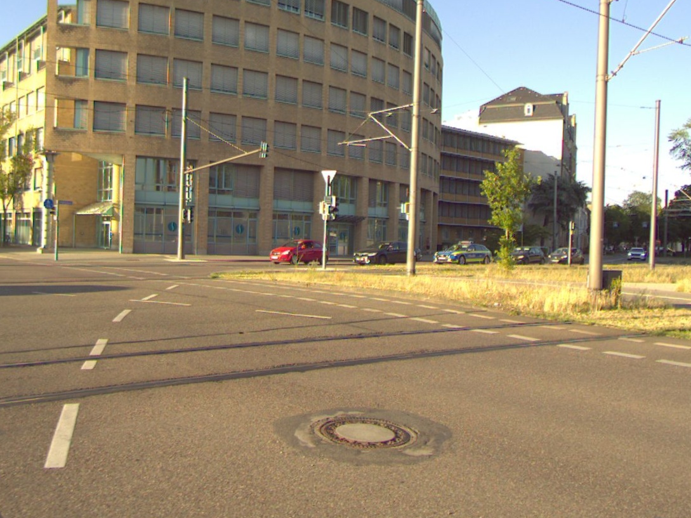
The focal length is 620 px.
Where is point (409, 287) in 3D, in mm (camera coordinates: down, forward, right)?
(668, 15895, 1530)

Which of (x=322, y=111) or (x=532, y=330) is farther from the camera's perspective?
(x=322, y=111)

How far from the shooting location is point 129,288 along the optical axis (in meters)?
14.1

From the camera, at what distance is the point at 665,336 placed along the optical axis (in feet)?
35.7

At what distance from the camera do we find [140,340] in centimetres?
792

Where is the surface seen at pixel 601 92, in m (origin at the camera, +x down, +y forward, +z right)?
(-3.83, 15.79, 5.99)

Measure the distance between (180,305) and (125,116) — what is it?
3511 centimetres

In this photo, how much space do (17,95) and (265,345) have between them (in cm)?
5992

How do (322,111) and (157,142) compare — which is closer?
(157,142)

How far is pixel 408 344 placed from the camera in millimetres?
8672

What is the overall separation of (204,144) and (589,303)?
1390 inches

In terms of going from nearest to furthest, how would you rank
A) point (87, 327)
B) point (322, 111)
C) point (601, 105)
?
point (87, 327)
point (601, 105)
point (322, 111)

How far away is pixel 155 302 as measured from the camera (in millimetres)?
11473

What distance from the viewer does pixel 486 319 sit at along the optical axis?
39.3ft

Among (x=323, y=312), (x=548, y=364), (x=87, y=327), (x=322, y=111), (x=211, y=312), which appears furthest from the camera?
(x=322, y=111)

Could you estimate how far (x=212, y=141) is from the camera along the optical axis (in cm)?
4556

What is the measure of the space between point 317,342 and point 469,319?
4075 millimetres

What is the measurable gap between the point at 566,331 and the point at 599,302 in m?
4.89

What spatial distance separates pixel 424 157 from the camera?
6849 cm

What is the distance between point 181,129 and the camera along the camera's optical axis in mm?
40004

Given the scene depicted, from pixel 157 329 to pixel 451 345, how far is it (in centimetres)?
410

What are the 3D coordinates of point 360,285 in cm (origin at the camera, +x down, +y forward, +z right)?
(66, 1674, 35)

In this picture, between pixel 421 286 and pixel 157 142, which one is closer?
pixel 421 286
